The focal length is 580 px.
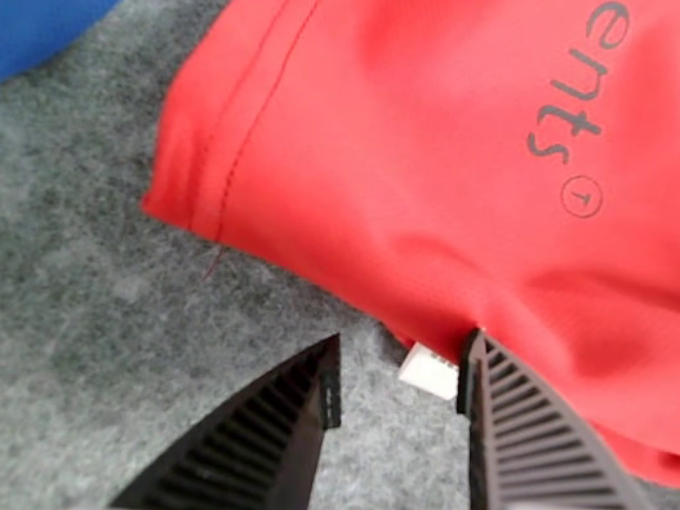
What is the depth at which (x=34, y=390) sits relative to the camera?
0.430 feet

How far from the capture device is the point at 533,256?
0.144m

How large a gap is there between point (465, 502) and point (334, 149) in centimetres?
9.0

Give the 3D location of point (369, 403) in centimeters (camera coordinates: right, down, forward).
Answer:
(0.7, 3.6, 14.0)

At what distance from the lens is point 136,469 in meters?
0.132

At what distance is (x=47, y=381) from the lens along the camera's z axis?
13.2 centimetres

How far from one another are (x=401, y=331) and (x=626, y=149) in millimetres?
79

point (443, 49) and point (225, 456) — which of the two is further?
point (443, 49)

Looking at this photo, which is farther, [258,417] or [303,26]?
[303,26]

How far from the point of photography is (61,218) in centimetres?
13.8

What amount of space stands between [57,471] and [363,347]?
0.072 meters

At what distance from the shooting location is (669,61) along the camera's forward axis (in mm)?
148

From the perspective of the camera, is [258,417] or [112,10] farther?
[112,10]

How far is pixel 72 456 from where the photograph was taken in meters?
0.130

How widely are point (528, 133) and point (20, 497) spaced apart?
145 millimetres

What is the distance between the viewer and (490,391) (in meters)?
0.104

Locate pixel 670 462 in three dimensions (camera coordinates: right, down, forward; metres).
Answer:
(0.080, 0.051, 0.138)

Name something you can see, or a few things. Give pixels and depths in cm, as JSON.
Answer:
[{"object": "small white tag", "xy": [426, 372], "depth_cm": 13.9}, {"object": "red shirt", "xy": [474, 151], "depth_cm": 14.7}, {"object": "blue shirt", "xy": [35, 7], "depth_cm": 13.7}]
